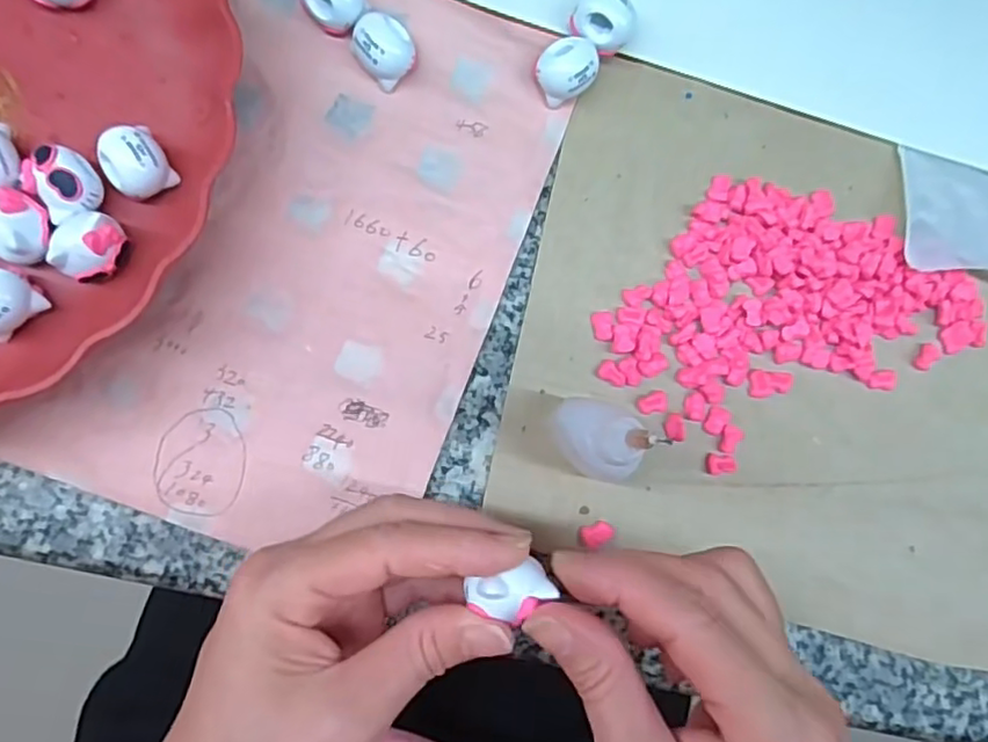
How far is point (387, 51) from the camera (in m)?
0.275
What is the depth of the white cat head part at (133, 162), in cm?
26.4
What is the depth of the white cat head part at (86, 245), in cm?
25.9
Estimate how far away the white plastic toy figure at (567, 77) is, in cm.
29.2
